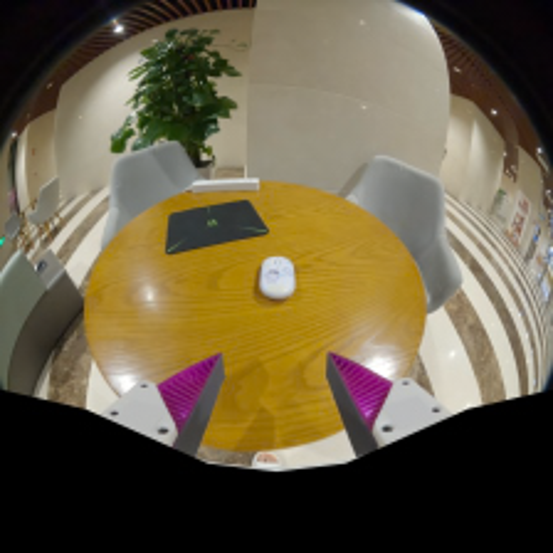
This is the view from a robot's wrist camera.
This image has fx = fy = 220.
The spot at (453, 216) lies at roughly 2.985 m from the camera.
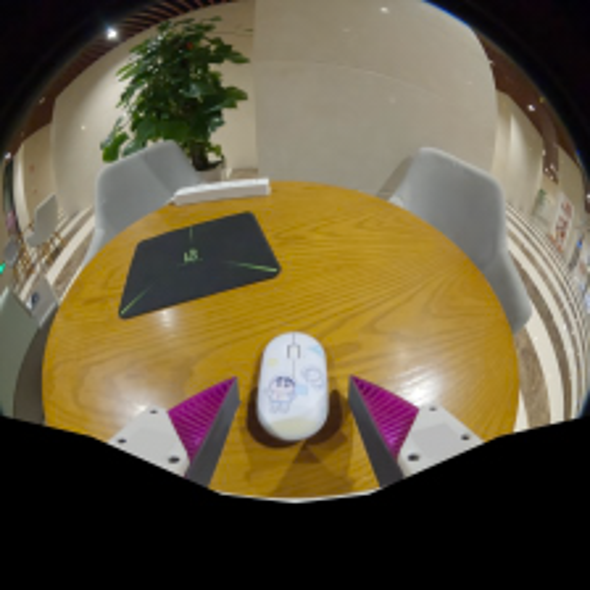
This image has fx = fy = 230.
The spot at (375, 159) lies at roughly 0.889 m from the camera.
